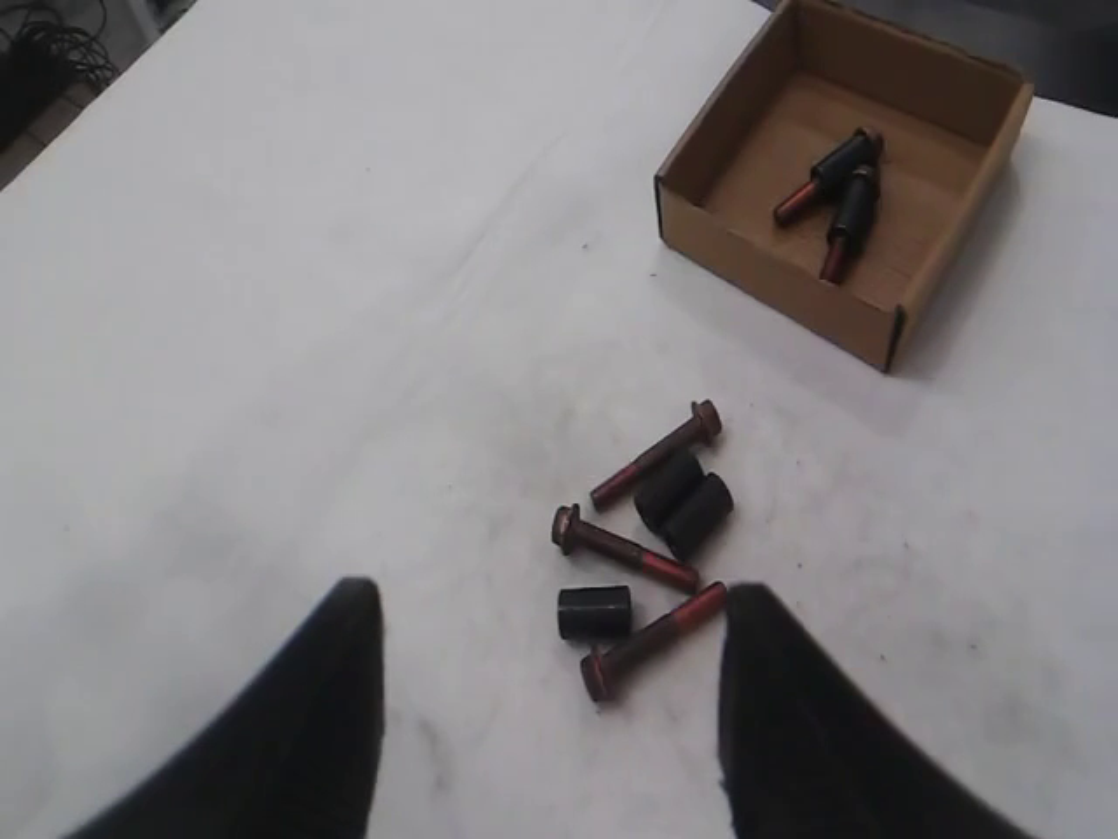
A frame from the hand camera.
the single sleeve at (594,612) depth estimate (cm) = 37.4
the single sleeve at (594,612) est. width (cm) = 2.1
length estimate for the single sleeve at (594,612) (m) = 0.031
